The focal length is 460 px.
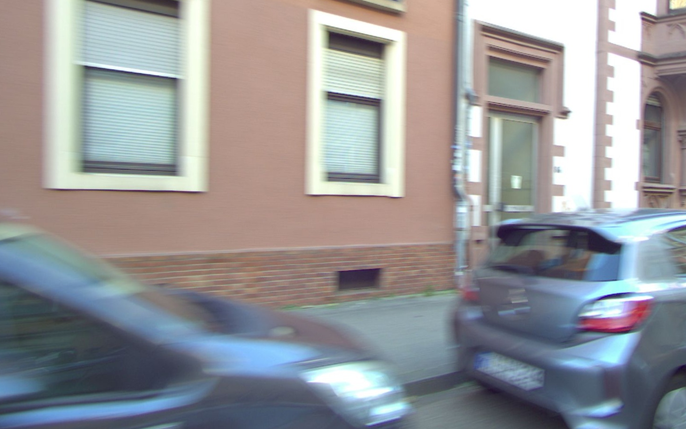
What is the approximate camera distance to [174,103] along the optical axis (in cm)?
546

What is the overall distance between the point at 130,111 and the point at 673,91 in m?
10.3

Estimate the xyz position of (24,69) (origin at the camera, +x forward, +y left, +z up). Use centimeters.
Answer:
(470, 303, 134)

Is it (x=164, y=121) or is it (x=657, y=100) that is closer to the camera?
(x=164, y=121)

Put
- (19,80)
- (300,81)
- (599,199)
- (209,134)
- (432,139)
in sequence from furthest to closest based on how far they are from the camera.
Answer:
1. (599,199)
2. (432,139)
3. (300,81)
4. (209,134)
5. (19,80)

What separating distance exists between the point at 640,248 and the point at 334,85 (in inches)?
178

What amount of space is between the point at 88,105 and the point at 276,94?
1994 mm

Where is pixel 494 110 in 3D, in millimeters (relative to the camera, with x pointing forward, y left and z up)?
(7550, -2566, 1692)

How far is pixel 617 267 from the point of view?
8.36 ft

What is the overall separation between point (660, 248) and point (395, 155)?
13.5 feet

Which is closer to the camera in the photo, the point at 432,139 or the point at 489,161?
the point at 432,139

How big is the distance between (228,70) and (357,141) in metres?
2.01

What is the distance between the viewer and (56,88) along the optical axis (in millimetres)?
4792

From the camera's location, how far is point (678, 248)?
313cm

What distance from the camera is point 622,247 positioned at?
2.56 meters

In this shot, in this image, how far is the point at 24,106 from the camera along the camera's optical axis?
4693mm

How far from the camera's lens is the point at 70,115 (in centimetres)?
498

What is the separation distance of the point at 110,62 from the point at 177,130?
0.92 meters

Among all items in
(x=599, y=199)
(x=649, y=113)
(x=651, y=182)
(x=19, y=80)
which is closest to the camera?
(x=19, y=80)

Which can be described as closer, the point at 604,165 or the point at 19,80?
the point at 19,80

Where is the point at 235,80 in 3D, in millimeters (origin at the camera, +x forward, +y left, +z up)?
(5490, 1243, 1505)

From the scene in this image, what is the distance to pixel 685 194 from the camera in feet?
31.8

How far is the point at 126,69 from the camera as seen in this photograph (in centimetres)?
521
